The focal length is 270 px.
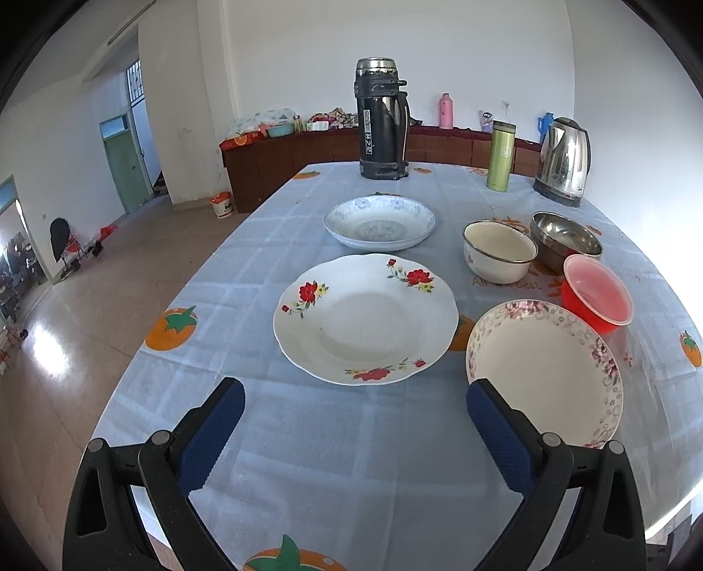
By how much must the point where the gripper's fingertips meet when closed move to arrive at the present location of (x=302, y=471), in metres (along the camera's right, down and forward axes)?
(-0.039, 0.094, 0.044)

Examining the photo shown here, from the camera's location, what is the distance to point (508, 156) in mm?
518

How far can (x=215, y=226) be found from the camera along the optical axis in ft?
8.535

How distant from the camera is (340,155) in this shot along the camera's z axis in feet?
7.105

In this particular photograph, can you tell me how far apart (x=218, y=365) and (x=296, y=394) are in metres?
0.096

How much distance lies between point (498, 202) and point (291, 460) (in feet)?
2.025

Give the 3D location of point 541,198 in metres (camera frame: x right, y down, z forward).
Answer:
(0.508, -0.281, 0.561)

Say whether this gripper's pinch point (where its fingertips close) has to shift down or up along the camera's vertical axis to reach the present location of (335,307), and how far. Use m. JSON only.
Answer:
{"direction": "up", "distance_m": 0.029}

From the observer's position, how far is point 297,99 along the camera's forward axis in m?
2.169

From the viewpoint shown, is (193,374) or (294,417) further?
(193,374)

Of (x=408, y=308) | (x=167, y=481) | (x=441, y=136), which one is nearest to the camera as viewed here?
(x=167, y=481)

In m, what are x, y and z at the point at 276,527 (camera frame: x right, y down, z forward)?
(-0.056, 0.163, 0.139)

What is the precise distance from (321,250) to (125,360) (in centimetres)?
177.2

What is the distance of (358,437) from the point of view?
7.64 inches

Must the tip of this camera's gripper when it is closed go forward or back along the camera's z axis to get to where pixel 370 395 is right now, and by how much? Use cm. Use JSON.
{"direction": "forward", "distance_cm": 9.1}

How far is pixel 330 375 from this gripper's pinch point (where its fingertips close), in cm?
8.4

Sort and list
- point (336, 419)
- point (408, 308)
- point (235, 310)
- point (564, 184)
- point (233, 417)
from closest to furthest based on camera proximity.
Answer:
point (233, 417), point (336, 419), point (408, 308), point (235, 310), point (564, 184)

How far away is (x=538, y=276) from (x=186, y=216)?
3852mm

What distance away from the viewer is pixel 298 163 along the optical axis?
7.456 ft

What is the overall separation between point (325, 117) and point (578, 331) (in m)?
2.714

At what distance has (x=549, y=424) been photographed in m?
0.167

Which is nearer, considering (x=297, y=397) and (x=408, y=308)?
(x=297, y=397)

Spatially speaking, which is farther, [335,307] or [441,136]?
[441,136]

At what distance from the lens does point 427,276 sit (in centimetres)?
28.9

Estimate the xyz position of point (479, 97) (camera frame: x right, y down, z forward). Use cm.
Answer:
(118.1, -194.1, 179.5)

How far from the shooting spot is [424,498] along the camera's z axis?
0.152 metres

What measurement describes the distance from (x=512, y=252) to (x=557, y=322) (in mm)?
131
